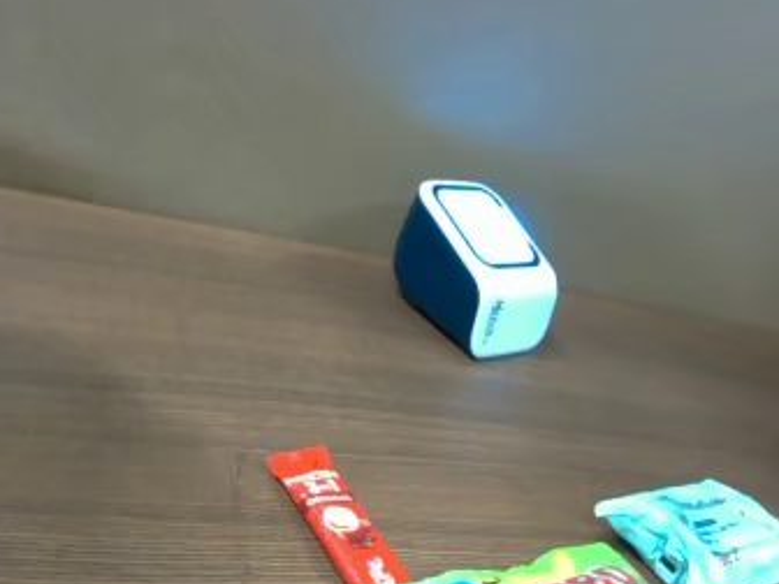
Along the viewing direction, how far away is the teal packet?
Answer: 15.5in
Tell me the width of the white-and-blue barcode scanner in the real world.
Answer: 5.4in
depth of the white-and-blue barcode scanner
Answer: 20.4in
